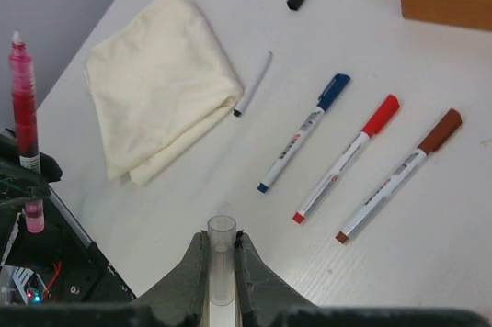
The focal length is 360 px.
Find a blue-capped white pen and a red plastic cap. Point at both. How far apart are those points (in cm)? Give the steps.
Blue-capped white pen: pixel (341, 80), depth ~ 34.4 cm
Red plastic cap: pixel (382, 117), depth ~ 31.4 cm
Offset in the image plane ~ 4.9 cm
Depth offset = 34.4 - 31.4 = 3.0 cm
Distance = sqrt(offset in the image plane**2 + depth offset**2) = sqrt(4.9**2 + 3.0**2) = 5.7 cm
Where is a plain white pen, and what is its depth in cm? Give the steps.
Position in the image: (249, 90)
Edge pixels: (236, 116), (271, 51)
Span in pixels = sqrt((271 - 236)**2 + (116 - 51)**2) = 74 px
Real span ~ 8.5 cm
Distance from the camera = focal length * real span / span in pixels = 360 * 8.5 / 74 = 41.4 cm
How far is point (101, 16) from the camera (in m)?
0.662
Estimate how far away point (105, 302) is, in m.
0.407
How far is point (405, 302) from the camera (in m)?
0.269
